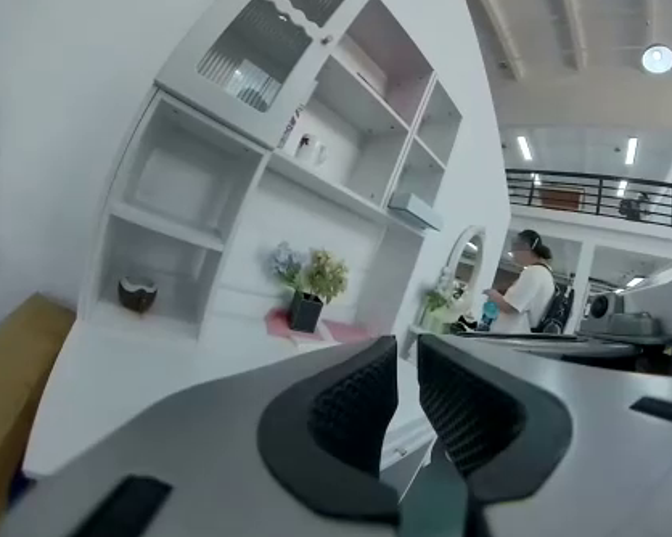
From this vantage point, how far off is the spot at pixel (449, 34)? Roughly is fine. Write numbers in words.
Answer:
ninety-five centimetres
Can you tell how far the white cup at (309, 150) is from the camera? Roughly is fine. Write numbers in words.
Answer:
sixty-four centimetres
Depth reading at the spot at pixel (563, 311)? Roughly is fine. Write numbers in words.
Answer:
one hundred four centimetres
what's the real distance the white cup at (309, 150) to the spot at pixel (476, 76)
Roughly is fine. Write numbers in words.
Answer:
one hundred sixty-six centimetres
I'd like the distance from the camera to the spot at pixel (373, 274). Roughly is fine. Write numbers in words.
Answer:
one hundred fifteen centimetres
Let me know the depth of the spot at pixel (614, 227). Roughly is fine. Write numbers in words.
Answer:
two hundred twenty-three centimetres
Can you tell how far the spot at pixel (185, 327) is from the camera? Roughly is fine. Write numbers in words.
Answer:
sixty-three centimetres
